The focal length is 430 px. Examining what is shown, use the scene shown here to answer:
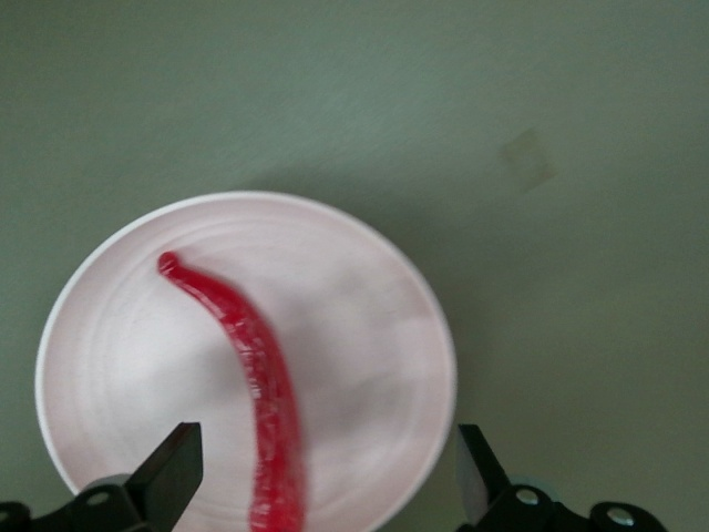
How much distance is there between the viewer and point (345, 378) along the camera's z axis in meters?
0.232

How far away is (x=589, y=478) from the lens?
0.852ft

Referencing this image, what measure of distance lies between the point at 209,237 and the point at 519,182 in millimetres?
161

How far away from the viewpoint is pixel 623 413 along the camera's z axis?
0.254 m

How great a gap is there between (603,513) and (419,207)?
155 millimetres

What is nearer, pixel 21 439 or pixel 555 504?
pixel 555 504

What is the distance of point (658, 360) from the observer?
25.0cm

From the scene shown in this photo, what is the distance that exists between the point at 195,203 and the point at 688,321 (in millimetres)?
277

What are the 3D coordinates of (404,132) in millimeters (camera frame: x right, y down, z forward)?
(24, -69, 215)

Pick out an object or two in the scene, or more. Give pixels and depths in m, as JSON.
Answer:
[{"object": "chili pepper", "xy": [255, 376], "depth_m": 0.217}, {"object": "pink plate", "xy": [111, 333], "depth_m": 0.213}]

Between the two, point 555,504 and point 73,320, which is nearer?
point 555,504

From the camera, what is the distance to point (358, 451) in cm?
23.9

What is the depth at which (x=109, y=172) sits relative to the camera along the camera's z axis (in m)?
0.205

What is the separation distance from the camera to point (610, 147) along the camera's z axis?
22.6 cm

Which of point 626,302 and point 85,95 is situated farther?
point 626,302

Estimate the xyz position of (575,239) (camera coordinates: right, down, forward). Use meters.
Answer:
(0.119, -0.017, 0.233)

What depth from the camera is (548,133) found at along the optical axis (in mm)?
221

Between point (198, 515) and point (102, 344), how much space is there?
4.22 inches
